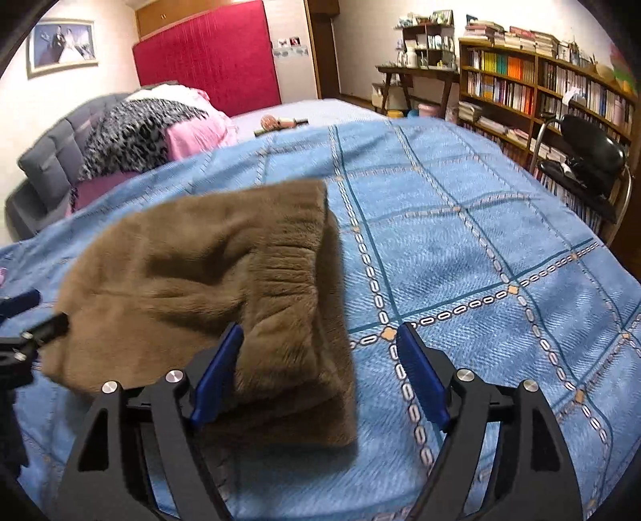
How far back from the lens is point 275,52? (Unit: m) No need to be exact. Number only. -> 2.45
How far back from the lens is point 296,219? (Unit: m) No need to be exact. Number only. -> 0.16
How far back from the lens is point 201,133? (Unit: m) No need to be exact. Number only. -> 0.91
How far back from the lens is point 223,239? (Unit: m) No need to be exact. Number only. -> 0.16
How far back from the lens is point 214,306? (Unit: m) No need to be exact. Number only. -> 0.13
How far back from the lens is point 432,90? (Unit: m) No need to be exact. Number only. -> 2.11
